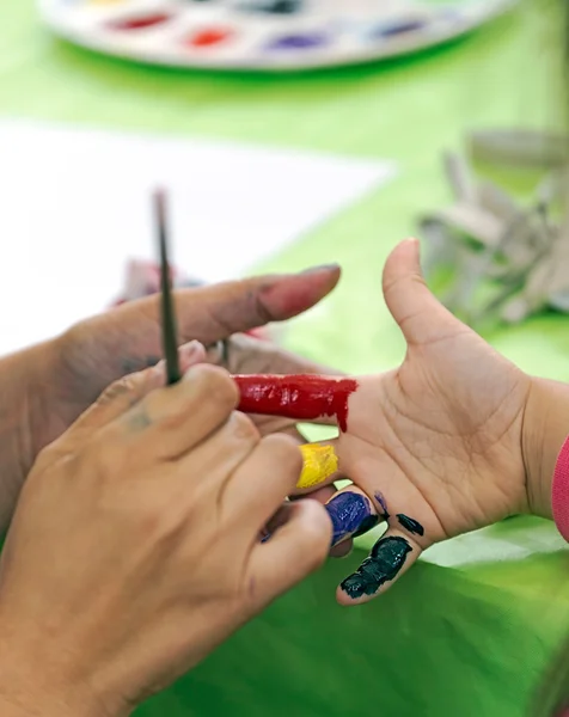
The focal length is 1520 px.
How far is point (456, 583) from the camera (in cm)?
66.1
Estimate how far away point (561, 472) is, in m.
0.658
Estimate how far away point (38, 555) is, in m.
0.582
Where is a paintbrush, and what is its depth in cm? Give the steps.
Position in the image: (165, 293)
Edges: (158, 190), (172, 381)
Apparent size = √((172 - 158)² + (381 - 190)²) = 192 px
True size ≈ 7.0 cm
Distance from the camera = focal length · true size / apparent size = 1520 · 7.0 / 192 = 55.4 cm
